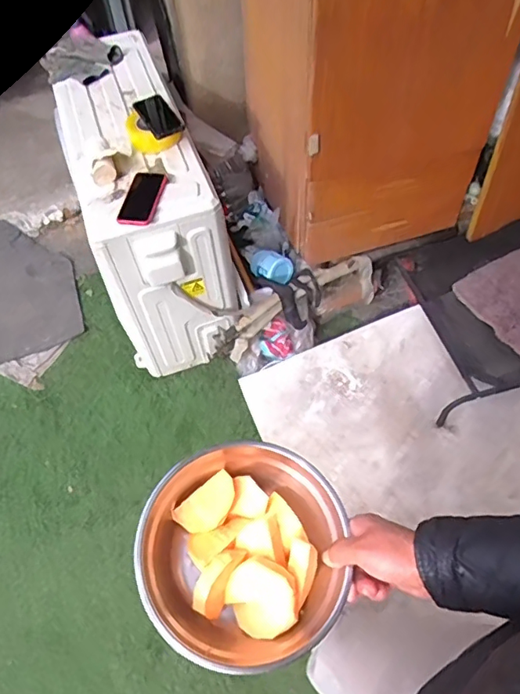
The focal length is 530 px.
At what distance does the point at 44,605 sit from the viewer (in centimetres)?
135.9

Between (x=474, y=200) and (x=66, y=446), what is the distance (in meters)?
1.489

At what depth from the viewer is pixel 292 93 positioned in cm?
135.4

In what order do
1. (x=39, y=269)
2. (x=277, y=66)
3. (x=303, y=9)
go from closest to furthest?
(x=303, y=9) → (x=277, y=66) → (x=39, y=269)

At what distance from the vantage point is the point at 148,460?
1.571 m

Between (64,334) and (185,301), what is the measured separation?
602mm

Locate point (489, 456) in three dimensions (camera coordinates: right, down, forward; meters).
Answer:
(0.650, 0.310, 1.506)

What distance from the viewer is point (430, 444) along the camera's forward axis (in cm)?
150.9

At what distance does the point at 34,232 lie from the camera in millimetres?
2105

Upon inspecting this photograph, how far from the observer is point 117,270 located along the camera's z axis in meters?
1.267

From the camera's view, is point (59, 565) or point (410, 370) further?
point (410, 370)

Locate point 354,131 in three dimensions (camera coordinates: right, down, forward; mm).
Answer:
(246, -562, 1383)

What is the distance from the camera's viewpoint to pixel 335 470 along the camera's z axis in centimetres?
140.6

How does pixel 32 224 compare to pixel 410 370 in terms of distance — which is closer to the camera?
pixel 410 370

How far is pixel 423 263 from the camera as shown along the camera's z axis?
1798 millimetres

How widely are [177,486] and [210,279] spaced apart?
904mm

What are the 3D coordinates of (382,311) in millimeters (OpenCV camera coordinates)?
(426, -124, 1846)

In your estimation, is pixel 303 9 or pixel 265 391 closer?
pixel 303 9

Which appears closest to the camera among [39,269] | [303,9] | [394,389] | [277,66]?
[303,9]

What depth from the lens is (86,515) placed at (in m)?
1.476

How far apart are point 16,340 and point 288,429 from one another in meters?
1.008

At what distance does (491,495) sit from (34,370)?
4.595 ft

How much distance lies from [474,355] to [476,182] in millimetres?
579
